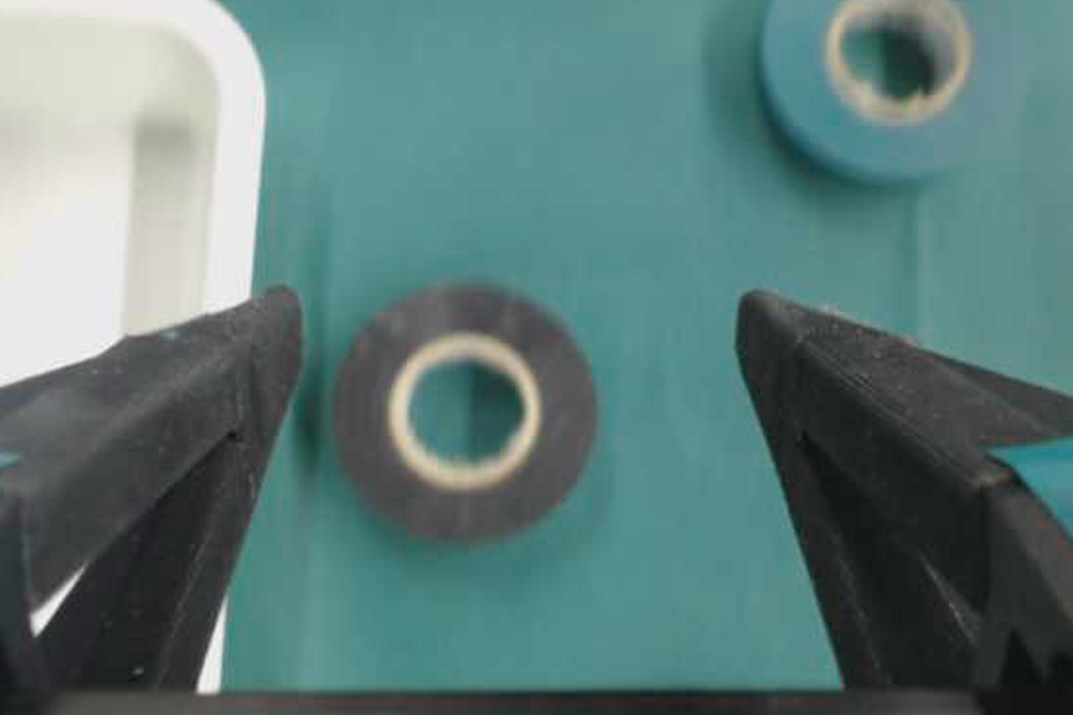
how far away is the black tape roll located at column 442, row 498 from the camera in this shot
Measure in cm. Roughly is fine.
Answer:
It's roughly 31 cm from the lens.
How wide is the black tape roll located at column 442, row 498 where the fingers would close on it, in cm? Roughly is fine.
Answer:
Just about 7 cm.
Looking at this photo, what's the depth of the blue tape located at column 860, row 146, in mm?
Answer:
Roughly 326 mm from the viewpoint.
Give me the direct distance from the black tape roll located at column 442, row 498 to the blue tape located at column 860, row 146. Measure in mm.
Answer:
That's roughly 143 mm.
